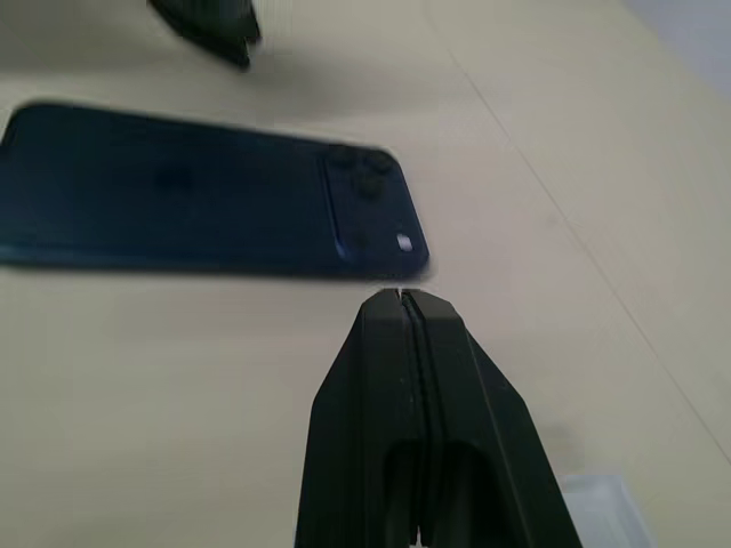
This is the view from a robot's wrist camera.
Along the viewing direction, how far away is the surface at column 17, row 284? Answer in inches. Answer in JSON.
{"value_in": 5.7}

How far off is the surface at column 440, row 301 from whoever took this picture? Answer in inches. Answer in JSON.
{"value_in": 3.3}

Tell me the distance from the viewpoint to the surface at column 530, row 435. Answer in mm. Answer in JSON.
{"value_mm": 61}

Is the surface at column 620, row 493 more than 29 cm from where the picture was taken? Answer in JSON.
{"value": false}

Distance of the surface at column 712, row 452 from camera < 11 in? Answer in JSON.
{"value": true}

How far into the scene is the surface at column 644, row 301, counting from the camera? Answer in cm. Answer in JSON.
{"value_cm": 23.5}

